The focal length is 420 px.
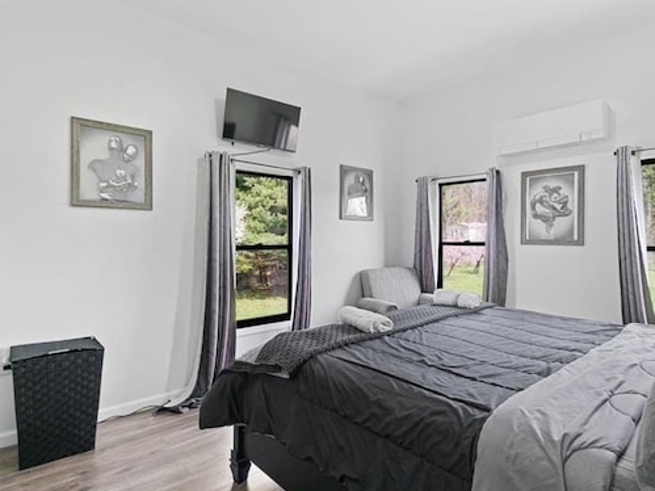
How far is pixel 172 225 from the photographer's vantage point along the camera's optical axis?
339cm

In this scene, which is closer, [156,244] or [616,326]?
[616,326]

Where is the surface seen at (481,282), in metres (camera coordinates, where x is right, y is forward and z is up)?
(1.60, 4.28, -0.39)

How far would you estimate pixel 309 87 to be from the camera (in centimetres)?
422

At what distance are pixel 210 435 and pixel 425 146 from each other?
3.62 meters

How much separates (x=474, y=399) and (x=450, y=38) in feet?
10.1

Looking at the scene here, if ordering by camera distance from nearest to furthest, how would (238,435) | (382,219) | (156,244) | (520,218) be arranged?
(238,435) → (156,244) → (520,218) → (382,219)

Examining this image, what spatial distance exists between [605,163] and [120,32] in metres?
3.84

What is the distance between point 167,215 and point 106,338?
0.97 meters

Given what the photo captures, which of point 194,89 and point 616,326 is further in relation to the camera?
point 194,89

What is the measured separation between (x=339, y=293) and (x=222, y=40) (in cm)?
255

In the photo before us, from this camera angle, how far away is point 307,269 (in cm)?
399

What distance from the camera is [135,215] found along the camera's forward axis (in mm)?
3218

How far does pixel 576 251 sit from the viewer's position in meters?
3.52

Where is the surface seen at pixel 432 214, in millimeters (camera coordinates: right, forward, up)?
(1180, 4657, 342)

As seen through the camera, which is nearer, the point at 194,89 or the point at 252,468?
the point at 252,468

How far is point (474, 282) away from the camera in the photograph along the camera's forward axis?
14.3 ft

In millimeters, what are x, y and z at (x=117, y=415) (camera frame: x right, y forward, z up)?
(-1478, 3097, -1208)

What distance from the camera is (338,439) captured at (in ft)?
5.32

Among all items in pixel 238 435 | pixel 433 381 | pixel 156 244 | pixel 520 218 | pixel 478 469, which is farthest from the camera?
pixel 520 218

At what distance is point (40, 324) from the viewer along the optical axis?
112 inches

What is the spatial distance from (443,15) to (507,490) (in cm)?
312

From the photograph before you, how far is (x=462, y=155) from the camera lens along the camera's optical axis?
440 cm
